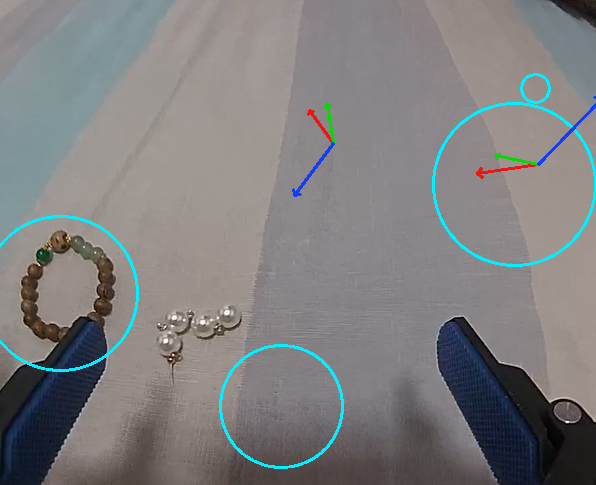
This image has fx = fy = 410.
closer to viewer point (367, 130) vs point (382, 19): Point (367, 130)
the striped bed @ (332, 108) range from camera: 28 cm
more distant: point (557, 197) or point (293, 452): Point (557, 197)
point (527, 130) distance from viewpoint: 28 cm
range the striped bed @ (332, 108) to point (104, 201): 17 cm
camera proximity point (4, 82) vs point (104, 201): Point (104, 201)
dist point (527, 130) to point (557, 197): 7 cm
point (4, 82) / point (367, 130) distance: 35 cm
